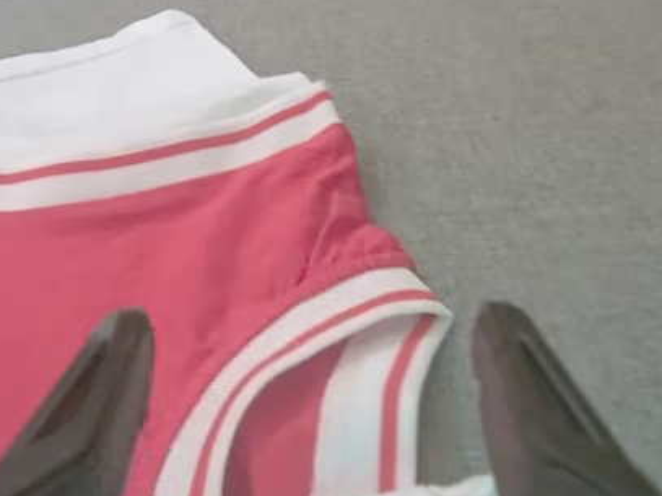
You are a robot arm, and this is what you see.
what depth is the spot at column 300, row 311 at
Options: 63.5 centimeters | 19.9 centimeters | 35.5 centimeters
19.9 centimeters
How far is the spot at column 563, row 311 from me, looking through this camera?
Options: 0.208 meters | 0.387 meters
0.208 meters
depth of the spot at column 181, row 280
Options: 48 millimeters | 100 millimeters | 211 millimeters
211 millimeters
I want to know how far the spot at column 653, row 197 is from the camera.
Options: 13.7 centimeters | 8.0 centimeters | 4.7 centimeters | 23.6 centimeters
23.6 centimeters
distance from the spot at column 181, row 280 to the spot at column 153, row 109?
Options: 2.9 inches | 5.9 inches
2.9 inches
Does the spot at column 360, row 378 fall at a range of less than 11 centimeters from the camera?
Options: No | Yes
No
